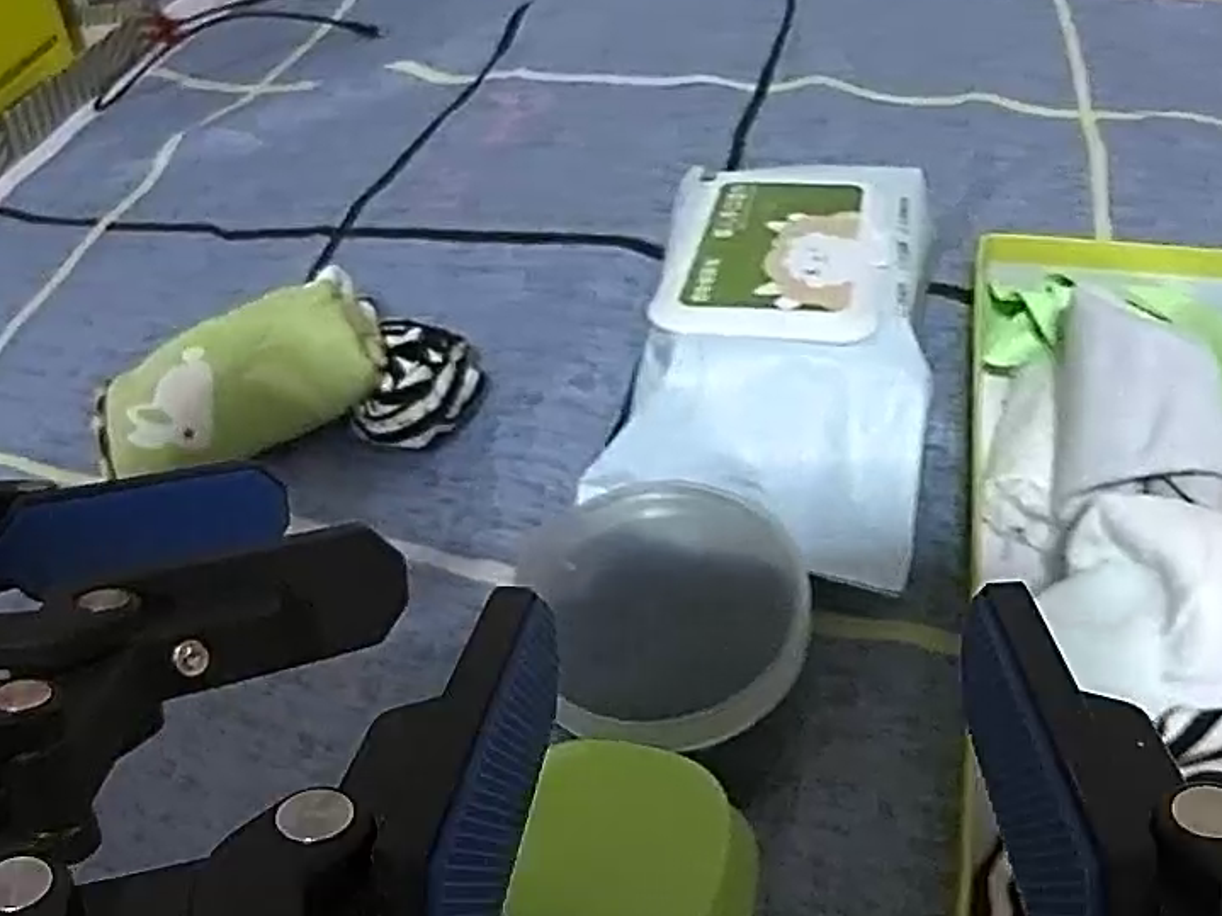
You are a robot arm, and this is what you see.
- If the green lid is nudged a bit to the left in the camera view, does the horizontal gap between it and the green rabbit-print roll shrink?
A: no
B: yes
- B
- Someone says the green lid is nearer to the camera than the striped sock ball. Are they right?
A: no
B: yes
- B
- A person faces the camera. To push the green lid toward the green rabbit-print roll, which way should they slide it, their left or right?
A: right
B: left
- A
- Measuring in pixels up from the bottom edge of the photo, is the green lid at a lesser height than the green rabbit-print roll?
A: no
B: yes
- B
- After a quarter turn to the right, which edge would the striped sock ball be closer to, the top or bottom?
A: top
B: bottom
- A
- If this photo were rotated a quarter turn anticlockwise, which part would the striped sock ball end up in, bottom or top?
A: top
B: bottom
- B
